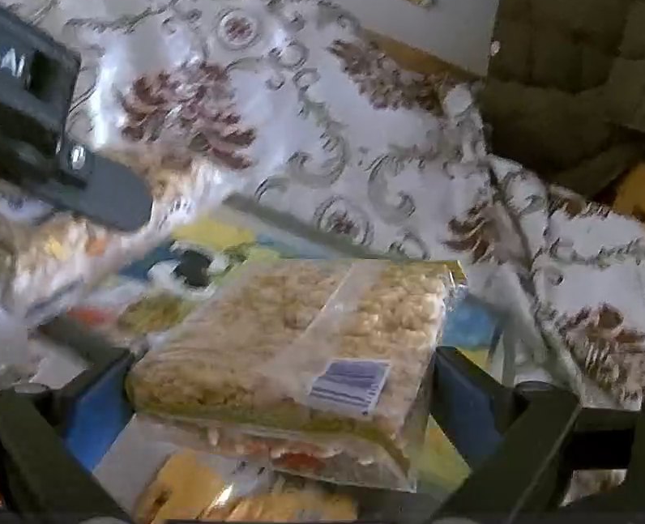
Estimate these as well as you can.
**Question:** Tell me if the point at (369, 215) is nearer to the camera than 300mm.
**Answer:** No.

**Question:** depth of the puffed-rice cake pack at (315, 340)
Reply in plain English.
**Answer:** It's 132mm away.

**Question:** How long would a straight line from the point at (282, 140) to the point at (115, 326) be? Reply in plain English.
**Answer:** Around 356mm.

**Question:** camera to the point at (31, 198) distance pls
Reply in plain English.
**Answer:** 147mm.

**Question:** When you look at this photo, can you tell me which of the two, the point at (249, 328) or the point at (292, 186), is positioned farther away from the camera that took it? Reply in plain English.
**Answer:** The farther one is the point at (292, 186).

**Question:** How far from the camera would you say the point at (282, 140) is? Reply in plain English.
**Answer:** I'd say 644mm.

